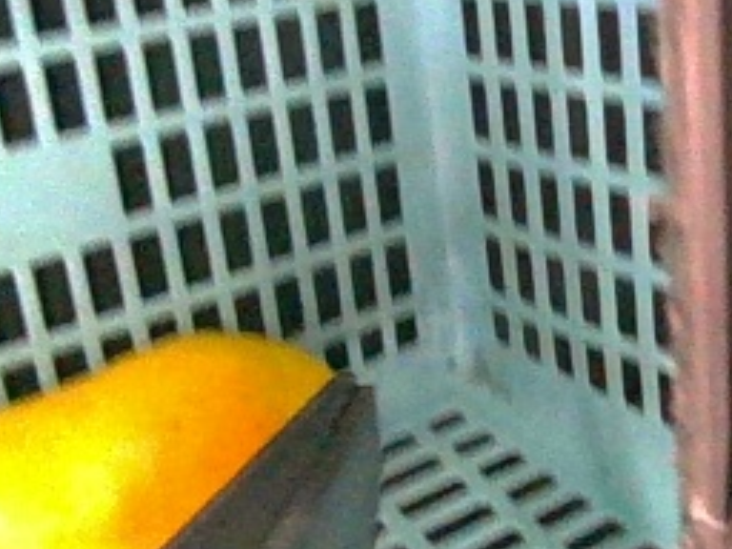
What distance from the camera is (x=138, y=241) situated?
0.332 metres

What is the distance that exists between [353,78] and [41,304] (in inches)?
4.25

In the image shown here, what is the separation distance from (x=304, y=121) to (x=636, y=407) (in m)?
0.130

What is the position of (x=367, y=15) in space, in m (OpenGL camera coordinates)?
(0.001, 0.078, -0.344)

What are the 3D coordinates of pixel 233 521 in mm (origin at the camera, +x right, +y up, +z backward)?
(-9, -17, -84)

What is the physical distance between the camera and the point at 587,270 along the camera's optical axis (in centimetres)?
33.4

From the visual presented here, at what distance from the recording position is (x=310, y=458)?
90mm

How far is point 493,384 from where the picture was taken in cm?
39.2

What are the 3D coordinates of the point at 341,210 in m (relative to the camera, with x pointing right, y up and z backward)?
(-0.007, 0.020, -0.358)

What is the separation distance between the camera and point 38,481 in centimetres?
30.0

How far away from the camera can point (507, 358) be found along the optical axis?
1.253 ft

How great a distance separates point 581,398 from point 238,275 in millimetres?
111

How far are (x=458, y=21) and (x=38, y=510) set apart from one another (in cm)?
18.0

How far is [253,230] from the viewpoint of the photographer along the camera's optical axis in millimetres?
347

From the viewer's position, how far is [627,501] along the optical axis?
1.115 feet

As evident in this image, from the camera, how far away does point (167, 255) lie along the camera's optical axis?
336 mm

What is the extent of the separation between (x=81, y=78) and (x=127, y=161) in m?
0.026

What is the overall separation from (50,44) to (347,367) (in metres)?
0.134
